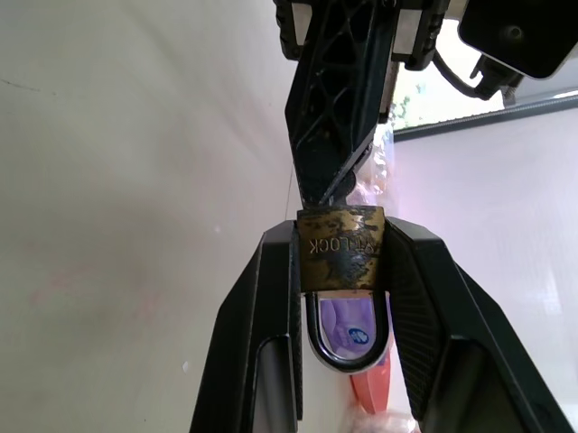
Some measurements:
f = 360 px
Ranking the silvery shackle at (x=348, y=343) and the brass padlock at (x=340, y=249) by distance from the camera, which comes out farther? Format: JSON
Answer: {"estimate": "silvery shackle"}
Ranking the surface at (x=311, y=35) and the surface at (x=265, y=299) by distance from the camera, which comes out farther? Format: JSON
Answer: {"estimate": "surface at (x=311, y=35)"}
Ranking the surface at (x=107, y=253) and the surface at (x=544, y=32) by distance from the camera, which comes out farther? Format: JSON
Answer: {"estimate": "surface at (x=107, y=253)"}
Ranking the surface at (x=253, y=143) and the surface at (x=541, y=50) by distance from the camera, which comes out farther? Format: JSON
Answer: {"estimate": "surface at (x=253, y=143)"}
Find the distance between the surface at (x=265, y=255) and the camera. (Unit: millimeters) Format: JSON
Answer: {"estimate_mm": 77}
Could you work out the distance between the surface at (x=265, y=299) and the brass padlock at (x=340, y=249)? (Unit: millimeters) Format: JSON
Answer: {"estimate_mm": 31}
